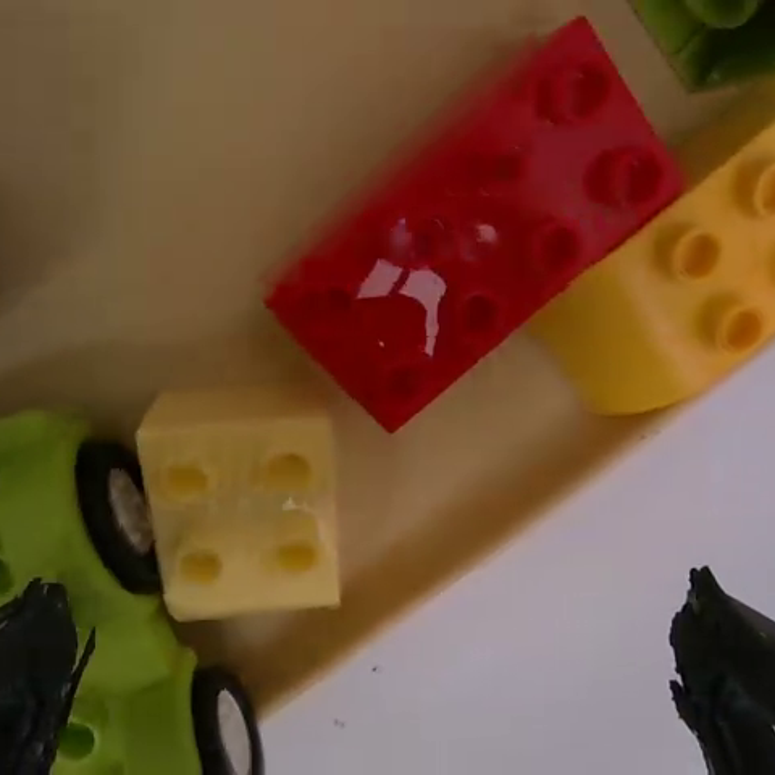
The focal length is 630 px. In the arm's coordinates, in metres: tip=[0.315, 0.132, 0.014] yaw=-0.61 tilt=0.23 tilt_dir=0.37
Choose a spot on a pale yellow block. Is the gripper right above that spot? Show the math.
Pale yellow block: at (241, 504)
Going straight down, the gripper lands at: (344, 502)
Gap right in the picture ≈ -0.020 m
Gap up in the picture ≈ 0.011 m
Picture right, in the arm's axes = (cos(yaw), sin(yaw)) = (cos(-0.61), sin(-0.61)) = (0.820, -0.573)
Picture up, in the arm's axes = (-sin(yaw), cos(yaw)) = (0.573, 0.820)
Move = gap right × picture right + gap up × picture up = -0.020 × (0.820, -0.573) + 0.011 × (0.573, 0.820) = (-0.010, 0.020) m
New position = tip + move = (0.315, 0.132) + (-0.010, 0.020) = (0.305, 0.152) m
Length of the move = √((-0.010)² + 0.020²) = 0.022 m
Lined up (within 0.02 m)? 0.022 ≥ 0.02, so no
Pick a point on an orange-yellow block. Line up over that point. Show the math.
Orange-yellow block: at (717, 260)
Going straight down, the gripper lands at: (344, 502)
Gap right in the picture ≈ 0.060 m
Gap up in the picture ≈ 0.052 m
Picture right, in the arm's axes = (cos(yaw), sin(yaw)) = (cos(-0.61), sin(-0.61)) = (0.820, -0.573)
Picture up, in the arm's axes = (-sin(yaw), cos(yaw)) = (0.573, 0.820)
Move = gap right × picture right + gap up × picture up = 0.060 × (0.820, -0.573) + 0.052 × (0.573, 0.820) = (0.079, 0.008) m
New position = tip + move = (0.315, 0.132) + (0.079, 0.008) = (0.394, 0.140) m
Length of the move = √(0.079² + 0.008²) = 0.079 m
Lined up before moving (within 0.02 m)? 0.079 ≥ 0.02, so no
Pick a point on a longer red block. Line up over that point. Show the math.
Longer red block: at (475, 226)
Going straight down, the gripper lands at: (344, 502)
Gap right in the picture ≈ 0.020 m
Gap up in the picture ≈ 0.058 m
Picture right, in the arm's axes = (cos(yaw), sin(yaw)) = (cos(-0.61), sin(-0.61)) = (0.820, -0.573)
Picture up, in the arm's axes = (-sin(yaw), cos(yaw)) = (0.573, 0.820)
Move = gap right × picture right + gap up × picture up = 0.020 × (0.820, -0.573) + 0.058 × (0.573, 0.820) = (0.050, 0.036) m
New position = tip + move = (0.315, 0.132) + (0.050, 0.036) = (0.365, 0.168) m
Length of the move = √(0.050² + 0.036²) = 0.062 m
Lined up before moving (within 0.02 m)? 0.062 ≥ 0.02, so no
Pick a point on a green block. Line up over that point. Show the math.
Green block: at (740, 34)
Going straight down, the gripper lands at: (344, 502)
Gap right in the picture ≈ 0.065 m
Gap up in the picture ≈ 0.088 m
Picture right, in the arm's axes = (cos(yaw), sin(yaw)) = (cos(-0.61), sin(-0.61)) = (0.820, -0.573)
Picture up, in the arm's axes = (-sin(yaw), cos(yaw)) = (0.573, 0.820)
Move = gap right × picture right + gap up × picture up = 0.065 × (0.820, -0.573) + 0.088 × (0.573, 0.820) = (0.104, 0.035) m
New position = tip + move = (0.315, 0.132) + (0.104, 0.035) = (0.419, 0.167) m
Length of the move = √(0.104² + 0.035²) = 0.110 m
Lined up before moving (within 0.02 m)? 0.110 ≥ 0.02, so no
